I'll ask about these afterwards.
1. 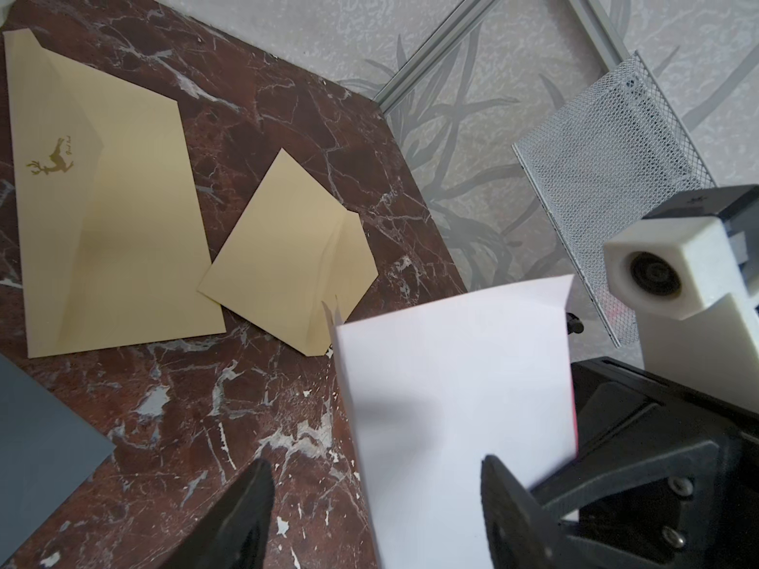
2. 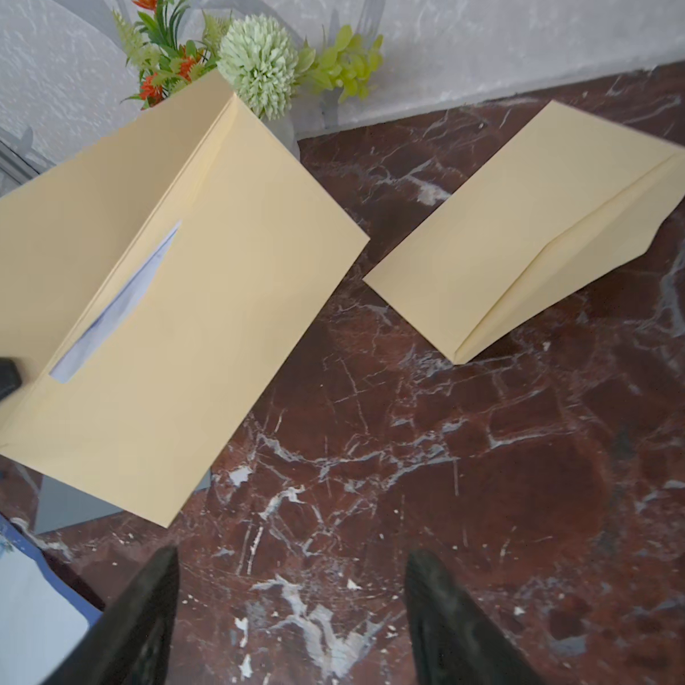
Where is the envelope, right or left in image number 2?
right
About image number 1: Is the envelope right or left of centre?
left
